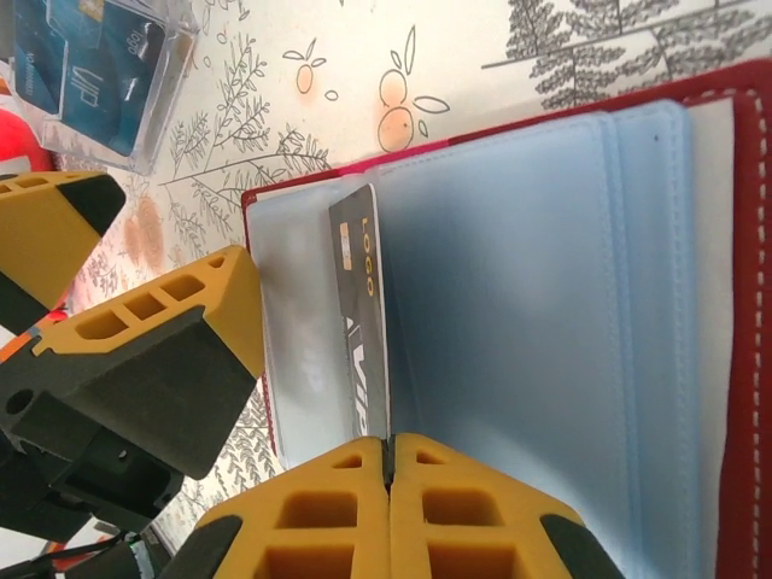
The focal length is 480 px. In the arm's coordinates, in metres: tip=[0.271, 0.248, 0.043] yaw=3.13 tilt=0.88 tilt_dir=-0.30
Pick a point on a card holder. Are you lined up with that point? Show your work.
Card holder: at (754, 302)
Where the gripper would land if lowered vertically: (469, 421)
Gap right in the picture ~ 0.048 m
Gap up in the picture ~ 0.038 m
Picture right, in the arm's axes = (cos(yaw), sin(yaw)) = (cos(3.13), sin(3.13)) = (-1.000, 0.012)
Picture up, in the arm's axes = (-sin(yaw), cos(yaw)) = (-0.012, -1.000)
Move = gap right * picture right + gap up * picture up = 0.048 * (-1.000, 0.012) + 0.038 * (-0.012, -1.000) = (-0.048, -0.037) m
New position = tip + move = (0.271, 0.248) + (-0.048, -0.037) = (0.223, 0.211) m
Length of the move = sqrt((-0.048)**2 + (-0.037)**2) = 0.061 m
Lined up (within 0.02 m)? 0.061 >= 0.02, so no
